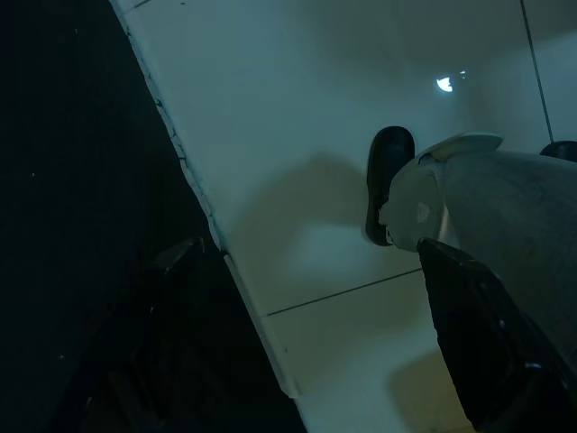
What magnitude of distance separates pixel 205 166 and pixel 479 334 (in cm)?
56.9

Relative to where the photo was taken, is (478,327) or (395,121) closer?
(478,327)

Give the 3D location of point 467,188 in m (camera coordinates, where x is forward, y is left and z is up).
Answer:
(0.187, -0.093, 0.015)

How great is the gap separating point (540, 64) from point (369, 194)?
31.0 cm

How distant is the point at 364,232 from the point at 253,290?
0.723 feet

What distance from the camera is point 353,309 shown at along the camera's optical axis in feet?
2.07

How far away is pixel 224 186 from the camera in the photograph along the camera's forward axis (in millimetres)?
608

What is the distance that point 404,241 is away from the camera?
0.890 feet

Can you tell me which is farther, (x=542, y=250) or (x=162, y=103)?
(x=162, y=103)

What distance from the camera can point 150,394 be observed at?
0.07m

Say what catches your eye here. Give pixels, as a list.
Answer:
- pale floor tiles [297,136]

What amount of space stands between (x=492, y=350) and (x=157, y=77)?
62.6cm

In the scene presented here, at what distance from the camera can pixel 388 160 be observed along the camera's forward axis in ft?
1.78

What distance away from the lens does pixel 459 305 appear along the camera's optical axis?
0.08 m

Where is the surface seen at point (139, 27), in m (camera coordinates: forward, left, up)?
(0.570, 0.238, 0.302)

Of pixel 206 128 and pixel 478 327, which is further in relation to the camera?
pixel 206 128

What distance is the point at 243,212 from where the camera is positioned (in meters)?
0.61

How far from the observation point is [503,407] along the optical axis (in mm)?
71
